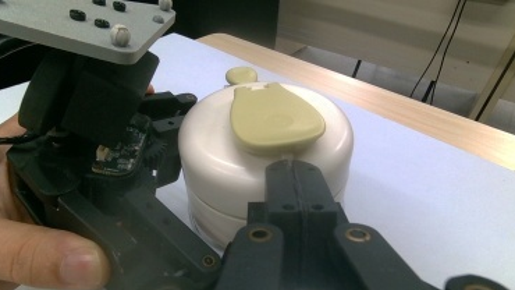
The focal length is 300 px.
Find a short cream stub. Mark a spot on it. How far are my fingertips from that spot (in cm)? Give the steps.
Where the fingertips would meet: at (286, 190), depth ≈ 11.2 cm
Short cream stub: at (276, 121), depth ≈ 10.1 cm
Forward = object depth − fingertip depth = 10.1 − 11.2 = -1.1 cm
Right of the fingertips ≈ -0.4 cm
Down from the fingertips ≈ -2.4 cm
Distance = √(forward² + right² + down²) = √((-1.1)² + (-0.4)² + (-2.4)²) = 2.7 cm
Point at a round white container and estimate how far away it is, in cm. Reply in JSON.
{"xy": [223, 169], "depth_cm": 9.7}
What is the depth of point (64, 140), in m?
0.114
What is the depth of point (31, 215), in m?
0.123
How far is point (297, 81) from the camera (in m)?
0.450
